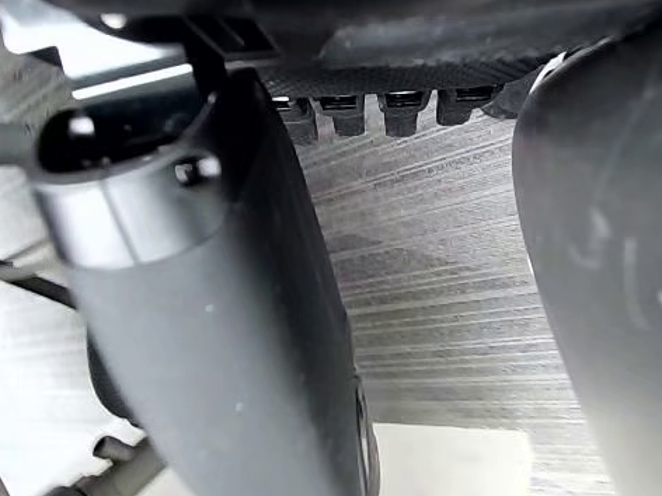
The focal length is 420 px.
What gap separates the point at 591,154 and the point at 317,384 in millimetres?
52

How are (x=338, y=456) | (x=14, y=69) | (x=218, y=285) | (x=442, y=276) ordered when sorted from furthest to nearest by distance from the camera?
1. (x=14, y=69)
2. (x=442, y=276)
3. (x=338, y=456)
4. (x=218, y=285)

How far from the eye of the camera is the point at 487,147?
0.58 m

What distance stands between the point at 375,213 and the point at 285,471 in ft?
2.12

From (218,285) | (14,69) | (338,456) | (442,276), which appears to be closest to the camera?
(218,285)

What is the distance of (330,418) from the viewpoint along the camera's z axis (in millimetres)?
65

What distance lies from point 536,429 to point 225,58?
31.21 inches

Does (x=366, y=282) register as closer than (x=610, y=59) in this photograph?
No

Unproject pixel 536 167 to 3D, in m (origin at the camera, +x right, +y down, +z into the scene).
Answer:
(0.037, -0.015, 0.074)

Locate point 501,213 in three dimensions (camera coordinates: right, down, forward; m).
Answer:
(0.248, -0.050, 0.602)

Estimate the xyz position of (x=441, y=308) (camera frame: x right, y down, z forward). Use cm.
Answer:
(18.2, 10.1, 70.2)

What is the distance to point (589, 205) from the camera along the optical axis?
6.1 cm

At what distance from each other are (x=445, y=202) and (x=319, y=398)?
0.61 metres

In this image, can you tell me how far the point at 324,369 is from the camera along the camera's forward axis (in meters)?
0.06

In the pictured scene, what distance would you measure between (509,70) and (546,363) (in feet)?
2.23

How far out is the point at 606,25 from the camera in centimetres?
4.9

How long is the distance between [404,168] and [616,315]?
60.7cm

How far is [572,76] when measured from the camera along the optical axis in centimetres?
6.4

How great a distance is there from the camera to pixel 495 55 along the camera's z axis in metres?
0.06

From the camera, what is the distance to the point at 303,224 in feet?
0.20

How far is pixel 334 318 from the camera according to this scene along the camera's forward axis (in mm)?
71

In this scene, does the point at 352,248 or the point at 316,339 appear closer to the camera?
the point at 316,339

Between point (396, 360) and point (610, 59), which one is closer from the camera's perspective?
point (610, 59)
